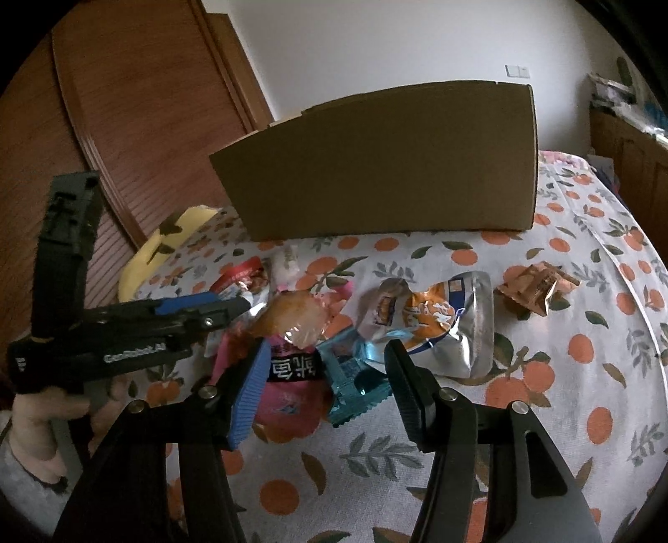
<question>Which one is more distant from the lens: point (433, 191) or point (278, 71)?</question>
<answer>point (278, 71)</answer>
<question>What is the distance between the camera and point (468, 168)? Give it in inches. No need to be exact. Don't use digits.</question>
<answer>six inches</answer>
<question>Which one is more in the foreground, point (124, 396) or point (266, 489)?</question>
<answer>point (266, 489)</answer>
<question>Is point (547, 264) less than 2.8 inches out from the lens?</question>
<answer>no</answer>
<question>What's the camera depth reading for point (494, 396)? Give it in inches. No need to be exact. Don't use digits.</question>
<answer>four inches</answer>
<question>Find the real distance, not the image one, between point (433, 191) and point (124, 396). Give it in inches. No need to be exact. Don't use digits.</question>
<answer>thirteen inches</answer>
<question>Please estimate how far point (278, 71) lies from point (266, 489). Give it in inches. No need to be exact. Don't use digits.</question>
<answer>ninety-one inches</answer>
